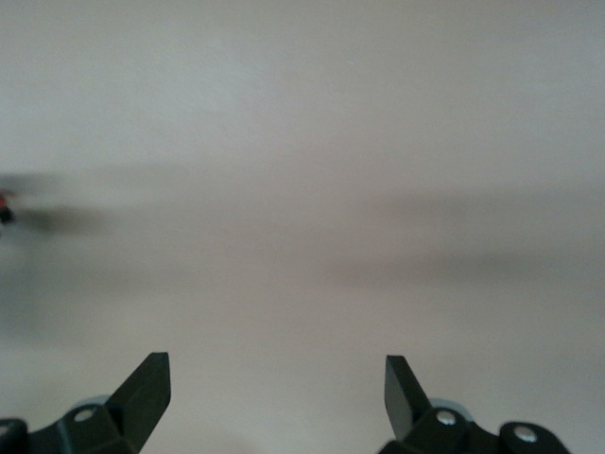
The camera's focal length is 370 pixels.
* **real distance pixel 442,231 to pixel 320,294:** 19 cm
* **pixel 320,294 camera depth:** 52 cm
* **pixel 442,231 depth value:** 48 cm
* **camera range to pixel 445,86:** 43 cm
* **deeper object, pixel 538,126 vs pixel 487,325:** Pixel 487,325
* **pixel 384,137 depth:** 45 cm
